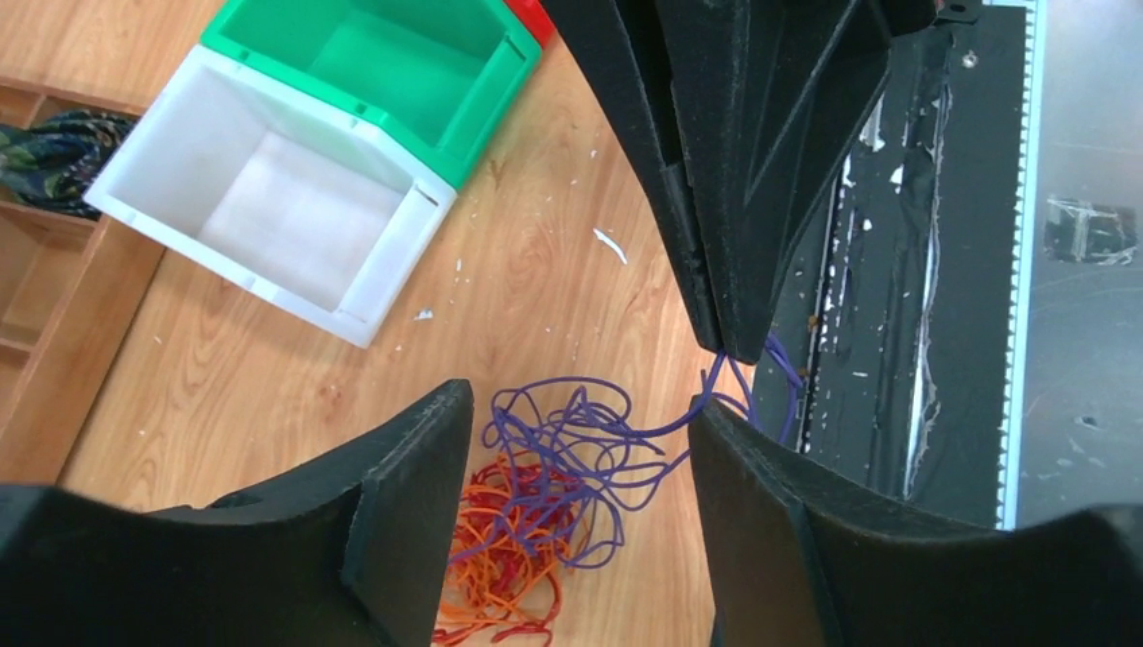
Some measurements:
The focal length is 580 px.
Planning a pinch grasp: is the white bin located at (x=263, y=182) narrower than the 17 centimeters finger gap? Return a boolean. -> true
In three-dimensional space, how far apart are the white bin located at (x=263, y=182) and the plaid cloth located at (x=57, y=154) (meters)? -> 0.117 meters
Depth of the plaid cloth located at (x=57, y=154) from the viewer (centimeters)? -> 37.0 centimeters
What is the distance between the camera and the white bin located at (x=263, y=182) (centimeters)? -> 42.6 centimeters
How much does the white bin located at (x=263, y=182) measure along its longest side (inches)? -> 7.4 inches
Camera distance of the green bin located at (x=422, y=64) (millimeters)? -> 442 millimeters
